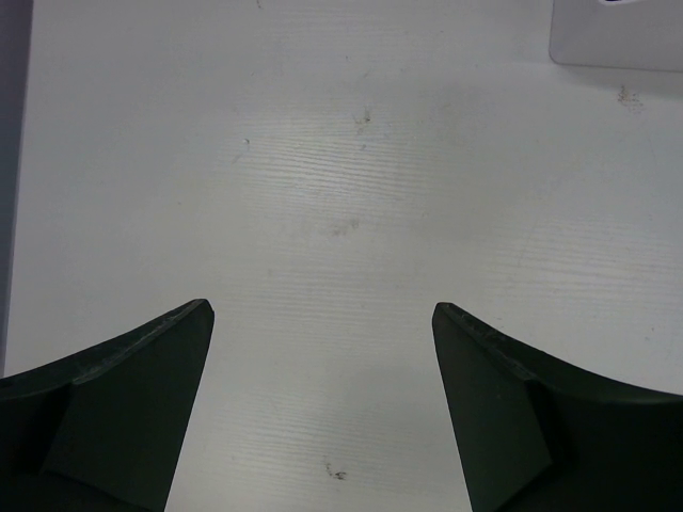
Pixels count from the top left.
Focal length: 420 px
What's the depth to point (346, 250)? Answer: 12.6 inches
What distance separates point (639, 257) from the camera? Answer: 11.9 inches
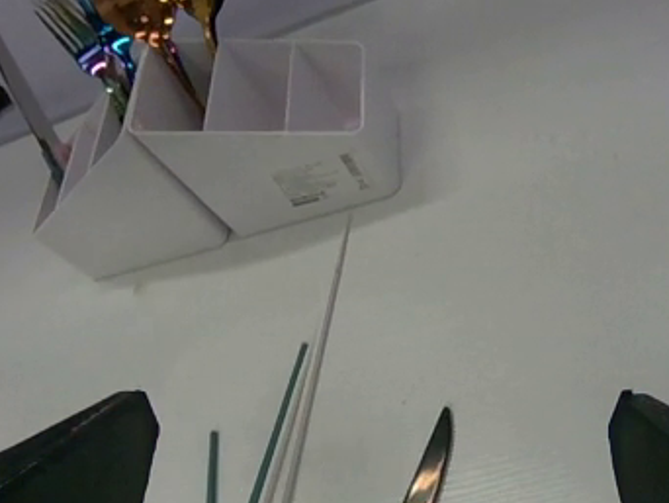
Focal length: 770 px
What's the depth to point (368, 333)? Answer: 20.3 inches
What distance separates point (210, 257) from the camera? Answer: 24.6 inches
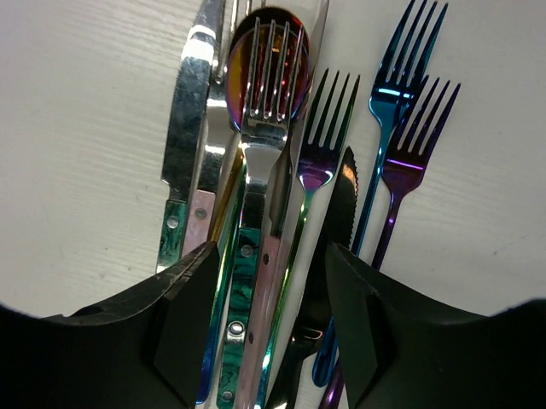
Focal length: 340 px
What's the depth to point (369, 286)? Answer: 3.6 inches
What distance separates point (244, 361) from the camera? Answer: 7.5 inches
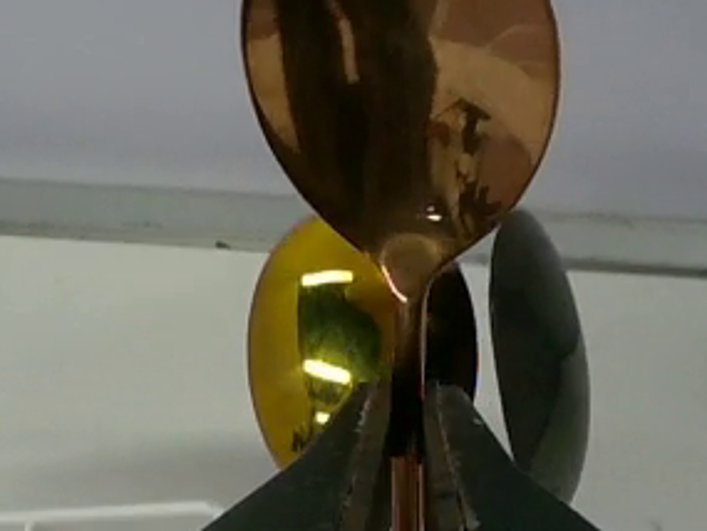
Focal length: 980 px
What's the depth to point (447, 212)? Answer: 5.3 inches
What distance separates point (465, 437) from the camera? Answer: 4.5 inches
